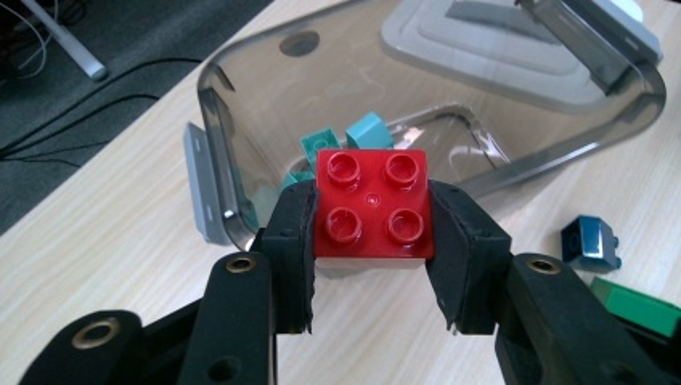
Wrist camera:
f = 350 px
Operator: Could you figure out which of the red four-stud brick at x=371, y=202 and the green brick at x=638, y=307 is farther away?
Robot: the green brick
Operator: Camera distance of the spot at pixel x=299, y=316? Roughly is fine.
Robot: 0.08 meters
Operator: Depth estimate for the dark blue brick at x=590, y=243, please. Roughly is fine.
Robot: 0.24 meters
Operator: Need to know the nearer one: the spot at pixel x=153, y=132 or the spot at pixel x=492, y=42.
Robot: the spot at pixel x=492, y=42
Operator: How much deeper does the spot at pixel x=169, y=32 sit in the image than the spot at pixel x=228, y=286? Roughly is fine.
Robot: 1.40 meters
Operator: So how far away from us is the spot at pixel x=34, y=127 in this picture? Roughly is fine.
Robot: 1.31 meters
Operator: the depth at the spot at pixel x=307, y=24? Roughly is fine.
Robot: 0.24 meters
